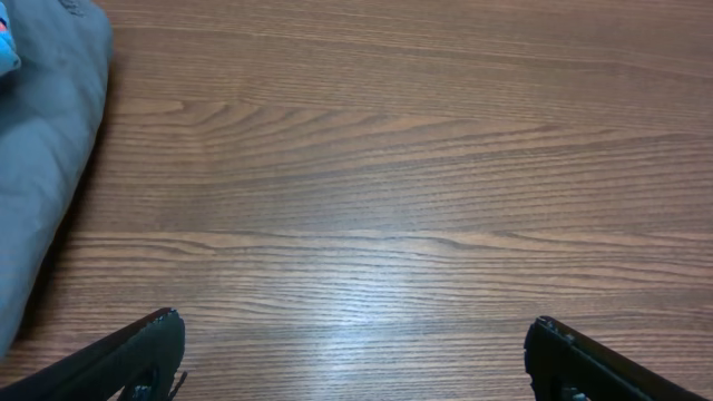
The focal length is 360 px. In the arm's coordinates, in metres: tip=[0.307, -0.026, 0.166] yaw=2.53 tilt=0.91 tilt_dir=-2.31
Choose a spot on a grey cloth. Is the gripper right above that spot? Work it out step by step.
Grey cloth: pixel (46, 145)
Where the gripper would land: (313, 356)
Error right in the picture ≈ -0.179 m
Error up in the picture ≈ 0.115 m
Picture right, in the arm's axes = (cos(yaw), sin(yaw)) = (cos(2.53), sin(2.53)) = (-0.819, 0.574)
Picture up, in the arm's axes = (-sin(yaw), cos(yaw)) = (-0.574, -0.819)
Move = error right * picture right + error up * picture up = -0.179 * (-0.819, 0.574) + 0.115 * (-0.574, -0.819) = (0.081, -0.197) m
Target = tip + move = (0.307, -0.026) + (0.081, -0.197) = (0.388, -0.223) m
Distance to move = sqrt(0.081^2 + (-0.197)^2) = 0.213 m
Lined up (within 0.02 m)? 0.213 >= 0.02, so no
